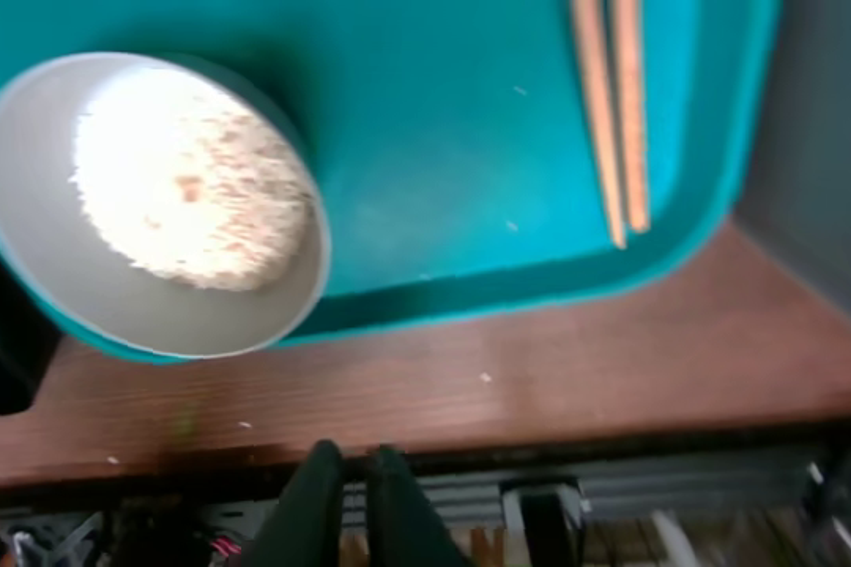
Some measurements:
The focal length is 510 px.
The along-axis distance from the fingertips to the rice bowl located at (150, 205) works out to 130 millimetres.
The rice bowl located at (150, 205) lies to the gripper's left.
